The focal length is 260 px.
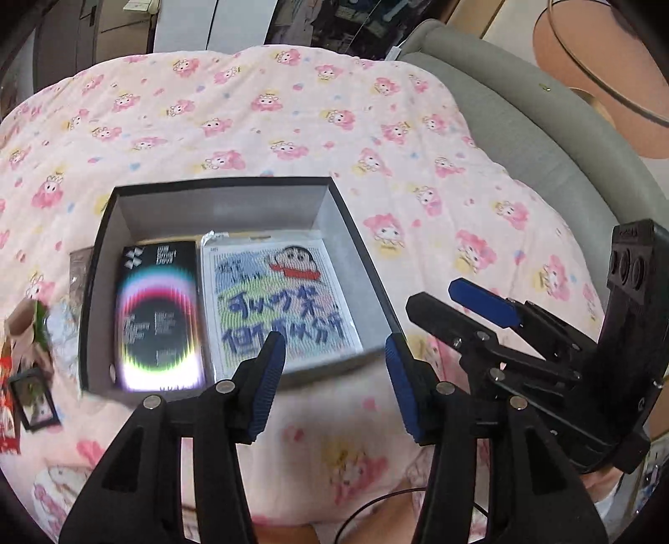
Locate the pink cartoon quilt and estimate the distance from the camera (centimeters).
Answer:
(293, 105), 57.1 centimeters

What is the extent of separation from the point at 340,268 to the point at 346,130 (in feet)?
1.371

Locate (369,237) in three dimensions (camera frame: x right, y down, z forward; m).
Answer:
(0.060, -0.058, 0.409)

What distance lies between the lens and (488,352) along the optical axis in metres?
0.088

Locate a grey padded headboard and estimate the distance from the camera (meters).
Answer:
[523,109], 0.539 meters

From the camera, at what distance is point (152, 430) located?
0.052 m

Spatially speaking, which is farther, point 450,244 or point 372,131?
point 372,131

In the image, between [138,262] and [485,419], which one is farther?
[138,262]

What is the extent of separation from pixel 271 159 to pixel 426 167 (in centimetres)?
34.8

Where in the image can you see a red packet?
[6, 402]

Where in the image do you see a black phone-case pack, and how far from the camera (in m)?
[159,314], 0.222 m

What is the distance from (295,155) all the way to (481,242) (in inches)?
15.95

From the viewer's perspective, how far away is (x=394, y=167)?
520 mm

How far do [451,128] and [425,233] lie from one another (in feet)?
1.583

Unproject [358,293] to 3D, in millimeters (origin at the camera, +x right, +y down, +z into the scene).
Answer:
(31, 23, 297)

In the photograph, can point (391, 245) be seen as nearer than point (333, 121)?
Yes

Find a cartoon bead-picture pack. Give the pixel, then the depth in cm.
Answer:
(280,301), 28.5 cm

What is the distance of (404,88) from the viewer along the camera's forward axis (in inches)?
24.31

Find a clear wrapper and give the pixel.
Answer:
(63, 331)

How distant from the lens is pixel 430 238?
42.1 cm

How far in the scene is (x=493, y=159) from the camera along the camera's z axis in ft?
2.020

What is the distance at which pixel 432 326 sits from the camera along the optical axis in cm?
12.8

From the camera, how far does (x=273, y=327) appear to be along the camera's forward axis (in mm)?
267
